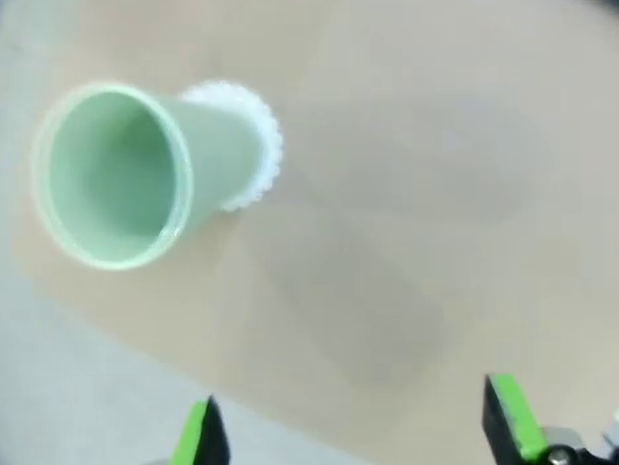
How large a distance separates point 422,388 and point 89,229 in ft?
0.944

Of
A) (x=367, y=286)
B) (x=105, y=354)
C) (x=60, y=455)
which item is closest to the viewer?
(x=367, y=286)

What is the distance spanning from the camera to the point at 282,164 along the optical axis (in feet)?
1.178

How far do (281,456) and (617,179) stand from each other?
1.312 feet

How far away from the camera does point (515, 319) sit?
1.160 feet

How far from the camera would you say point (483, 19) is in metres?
0.307

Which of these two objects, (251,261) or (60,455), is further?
(60,455)

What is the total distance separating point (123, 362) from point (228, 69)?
0.294m

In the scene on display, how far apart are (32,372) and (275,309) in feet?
1.085

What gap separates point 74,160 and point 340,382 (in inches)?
10.75

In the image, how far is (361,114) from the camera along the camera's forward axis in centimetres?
34.0

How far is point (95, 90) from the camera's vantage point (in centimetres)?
20.2

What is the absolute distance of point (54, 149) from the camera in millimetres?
218

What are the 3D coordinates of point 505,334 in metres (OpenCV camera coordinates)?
(0.156, 0.082, 0.358)

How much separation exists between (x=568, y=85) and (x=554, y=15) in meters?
0.054

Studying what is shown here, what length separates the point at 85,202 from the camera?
0.803 ft

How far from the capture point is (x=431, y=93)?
12.88 inches

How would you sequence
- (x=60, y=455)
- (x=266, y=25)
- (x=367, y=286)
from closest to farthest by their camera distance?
(x=266, y=25) < (x=367, y=286) < (x=60, y=455)

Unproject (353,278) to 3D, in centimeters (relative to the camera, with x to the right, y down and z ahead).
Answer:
(3.4, 3.6, 36.9)

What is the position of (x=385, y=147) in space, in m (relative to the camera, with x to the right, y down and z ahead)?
(0.055, -0.061, 0.342)

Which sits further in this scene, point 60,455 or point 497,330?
point 60,455

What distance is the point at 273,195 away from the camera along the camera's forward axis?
366 mm

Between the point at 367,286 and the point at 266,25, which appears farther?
the point at 367,286
